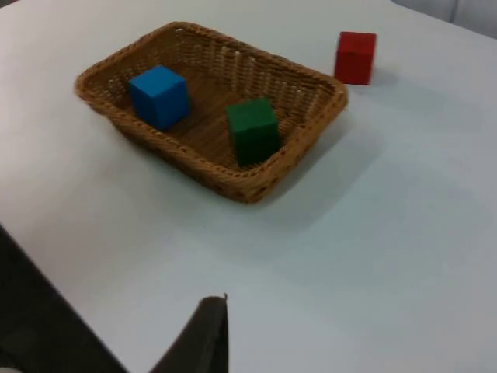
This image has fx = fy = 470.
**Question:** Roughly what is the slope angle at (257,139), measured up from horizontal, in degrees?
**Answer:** 87

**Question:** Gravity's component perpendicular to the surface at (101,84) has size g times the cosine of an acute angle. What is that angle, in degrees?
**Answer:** 78

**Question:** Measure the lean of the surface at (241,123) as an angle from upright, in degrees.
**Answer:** 88

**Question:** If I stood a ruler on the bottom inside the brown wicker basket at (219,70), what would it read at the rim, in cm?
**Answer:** 5.7

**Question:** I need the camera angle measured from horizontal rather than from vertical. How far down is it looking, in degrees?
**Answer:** 47

